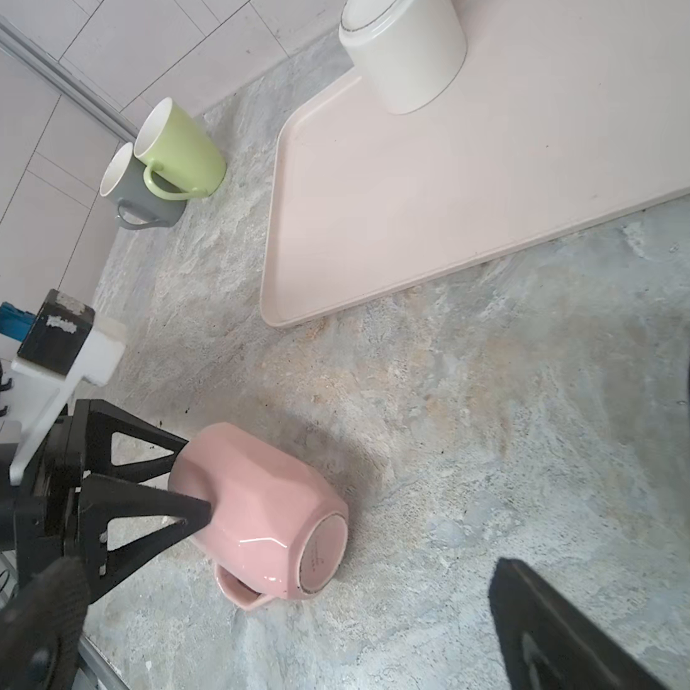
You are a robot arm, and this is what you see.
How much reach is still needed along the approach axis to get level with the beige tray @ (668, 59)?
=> Approx. 23.7 centimetres.
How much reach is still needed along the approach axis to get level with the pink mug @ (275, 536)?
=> Approx. 11.0 centimetres.
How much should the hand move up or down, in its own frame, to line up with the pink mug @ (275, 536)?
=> 12.1 centimetres down.
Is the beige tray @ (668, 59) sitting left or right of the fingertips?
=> Right.
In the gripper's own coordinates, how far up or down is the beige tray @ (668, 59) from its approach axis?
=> 11.3 centimetres up.
